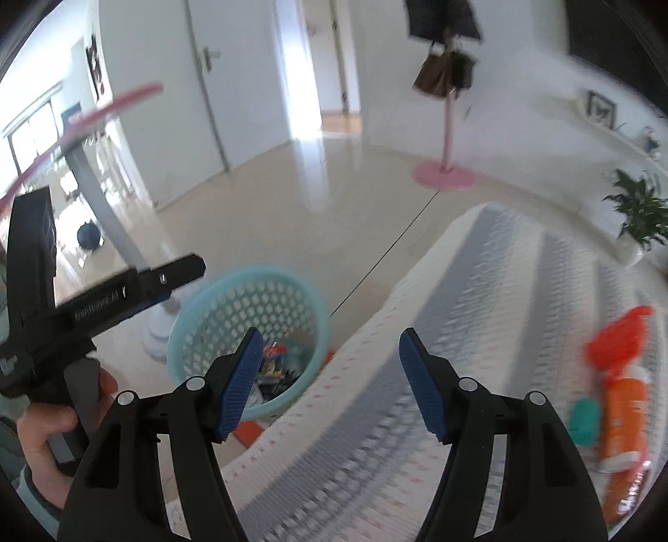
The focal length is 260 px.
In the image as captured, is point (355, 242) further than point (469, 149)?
No

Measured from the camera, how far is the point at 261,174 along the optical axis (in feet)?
5.45

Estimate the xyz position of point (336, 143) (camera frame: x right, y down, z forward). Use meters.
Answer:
(0.020, -1.066, 1.948)

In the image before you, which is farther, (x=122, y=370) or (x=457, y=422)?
(x=122, y=370)

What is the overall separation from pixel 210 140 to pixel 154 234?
0.83 meters

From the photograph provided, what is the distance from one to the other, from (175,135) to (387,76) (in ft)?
4.97

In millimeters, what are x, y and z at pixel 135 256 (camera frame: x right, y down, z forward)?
(-601, -48, 610)

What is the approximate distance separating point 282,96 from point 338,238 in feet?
5.47

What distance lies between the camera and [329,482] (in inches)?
6.59

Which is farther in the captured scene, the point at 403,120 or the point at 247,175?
the point at 247,175

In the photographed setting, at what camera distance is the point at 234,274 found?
46.2 centimetres

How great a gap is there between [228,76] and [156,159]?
2.648 feet

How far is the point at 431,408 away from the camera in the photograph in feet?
0.25

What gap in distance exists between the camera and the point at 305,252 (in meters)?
1.02

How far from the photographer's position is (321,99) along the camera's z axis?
276.5cm

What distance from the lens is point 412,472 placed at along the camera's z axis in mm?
165

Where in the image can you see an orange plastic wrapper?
(624, 400)

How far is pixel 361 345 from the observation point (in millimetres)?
269

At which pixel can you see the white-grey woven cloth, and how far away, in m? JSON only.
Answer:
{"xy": [480, 334], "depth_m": 0.250}
